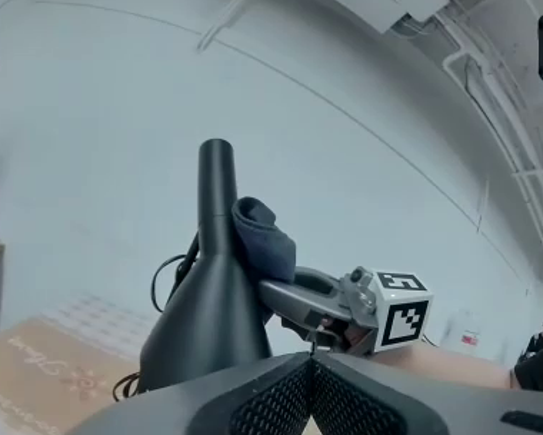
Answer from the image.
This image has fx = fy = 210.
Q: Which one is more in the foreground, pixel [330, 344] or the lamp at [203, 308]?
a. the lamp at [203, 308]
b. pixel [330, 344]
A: a
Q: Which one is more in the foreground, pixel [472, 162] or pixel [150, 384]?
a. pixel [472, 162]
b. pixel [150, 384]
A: b
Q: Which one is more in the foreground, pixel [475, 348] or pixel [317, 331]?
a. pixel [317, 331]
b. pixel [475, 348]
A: a
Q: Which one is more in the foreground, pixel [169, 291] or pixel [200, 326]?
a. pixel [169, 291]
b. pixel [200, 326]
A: b
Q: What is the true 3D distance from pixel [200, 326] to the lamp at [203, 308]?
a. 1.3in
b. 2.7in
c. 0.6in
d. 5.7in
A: c
